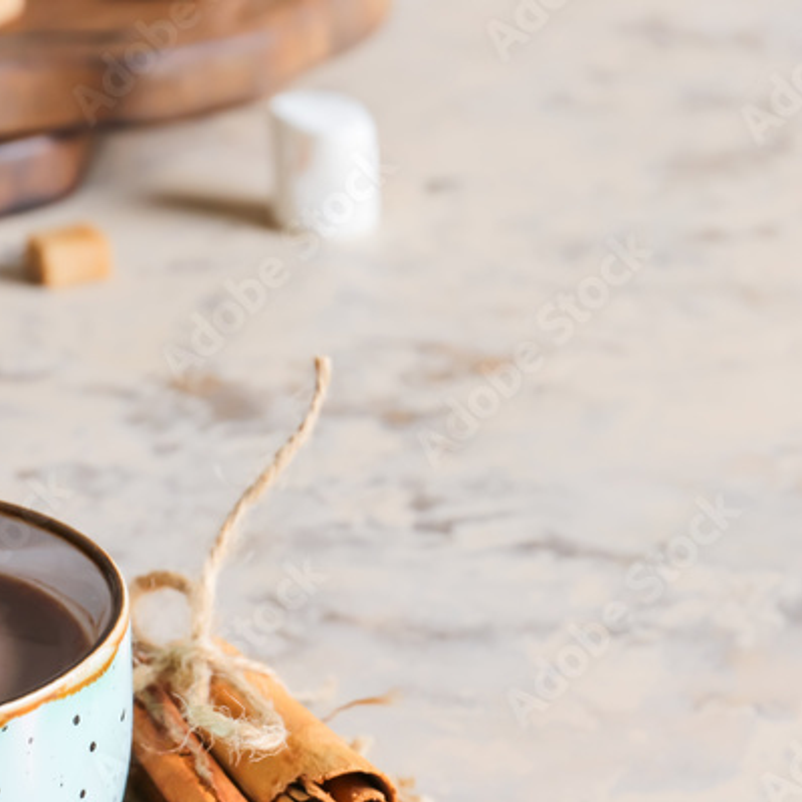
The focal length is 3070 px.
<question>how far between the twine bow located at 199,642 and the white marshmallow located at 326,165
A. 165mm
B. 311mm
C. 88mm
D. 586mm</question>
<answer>B</answer>
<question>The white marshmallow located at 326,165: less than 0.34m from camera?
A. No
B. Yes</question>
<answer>A</answer>
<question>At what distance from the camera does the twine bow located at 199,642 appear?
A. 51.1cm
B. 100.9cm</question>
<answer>A</answer>
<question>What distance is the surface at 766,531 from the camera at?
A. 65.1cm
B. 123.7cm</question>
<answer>A</answer>
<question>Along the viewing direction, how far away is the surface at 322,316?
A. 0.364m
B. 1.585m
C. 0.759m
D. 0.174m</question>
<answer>C</answer>
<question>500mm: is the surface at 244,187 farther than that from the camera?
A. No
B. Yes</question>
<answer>B</answer>
